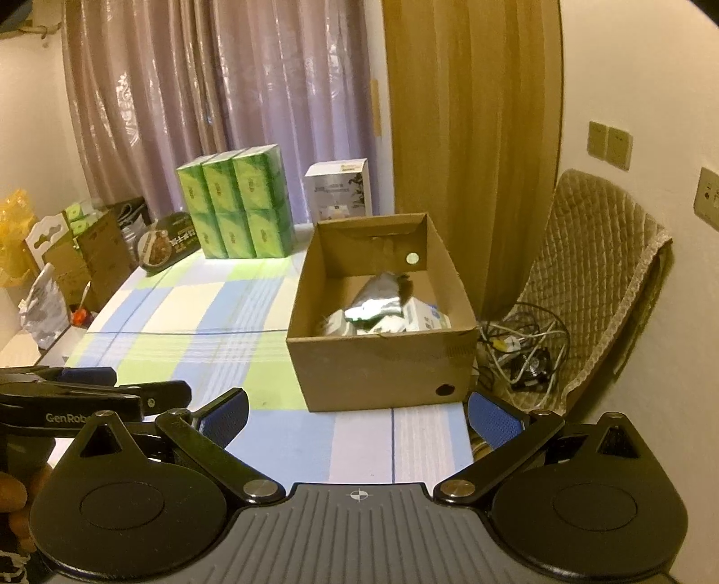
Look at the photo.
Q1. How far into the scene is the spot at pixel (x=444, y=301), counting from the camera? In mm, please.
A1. 533

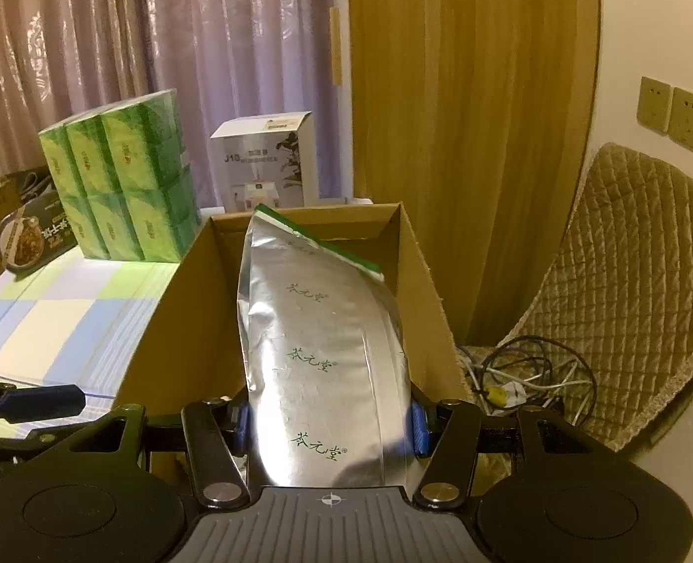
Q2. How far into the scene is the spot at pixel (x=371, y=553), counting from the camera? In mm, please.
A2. 42

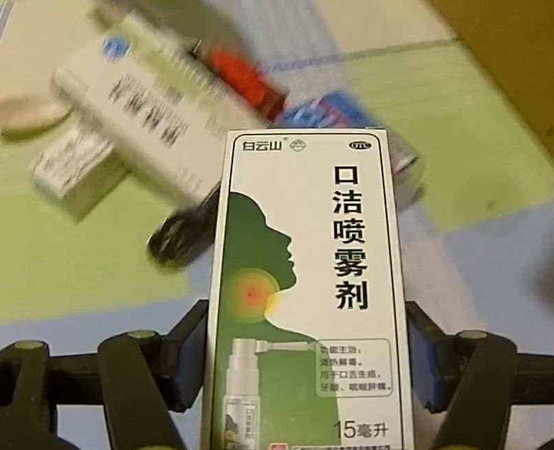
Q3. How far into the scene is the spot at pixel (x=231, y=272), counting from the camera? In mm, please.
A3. 143

